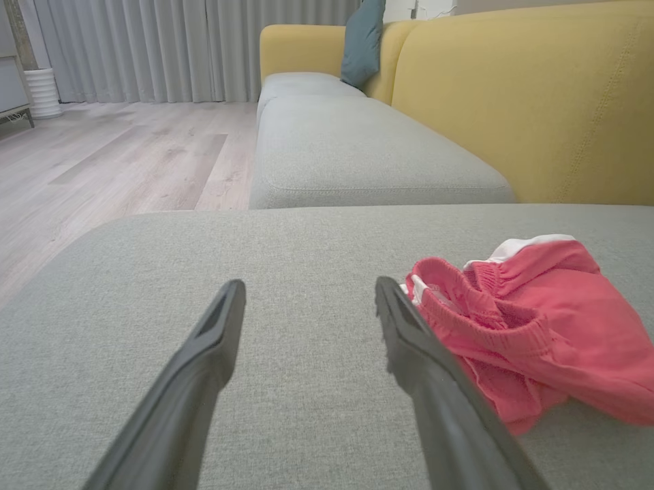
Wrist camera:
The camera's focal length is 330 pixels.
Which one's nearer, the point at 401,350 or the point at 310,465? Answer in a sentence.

The point at 401,350 and the point at 310,465 differ in depth, and the closer of them is the point at 401,350.

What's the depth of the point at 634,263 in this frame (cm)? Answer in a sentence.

The point at 634,263 lies at roughly 37.2 cm from the camera.

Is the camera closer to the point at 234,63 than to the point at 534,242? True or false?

False.

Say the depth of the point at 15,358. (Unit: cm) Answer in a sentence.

The depth at the point at 15,358 is 23.8 cm.

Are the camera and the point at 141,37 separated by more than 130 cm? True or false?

True.

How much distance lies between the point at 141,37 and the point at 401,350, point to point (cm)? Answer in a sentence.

In the real scene, the point at 141,37 and the point at 401,350 are separated by 403.4 cm, point to point.

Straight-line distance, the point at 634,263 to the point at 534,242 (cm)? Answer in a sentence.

The point at 634,263 and the point at 534,242 are 20.9 cm apart.

